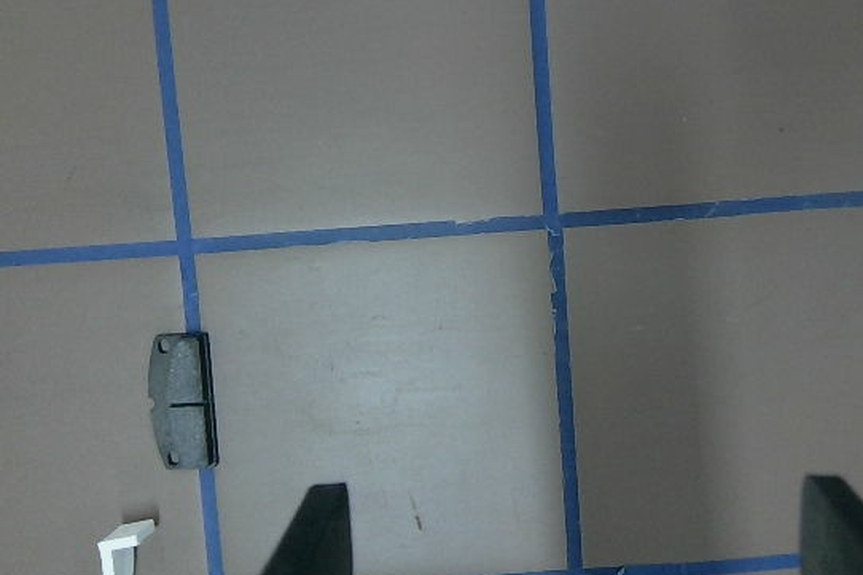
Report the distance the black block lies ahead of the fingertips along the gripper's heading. Moving straight along its axis, the tool tip reaches the level of the black block after 30.7 centimeters.
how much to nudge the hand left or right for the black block The side offset from the fingertips to the black block works out to 22.8 centimeters to the left.
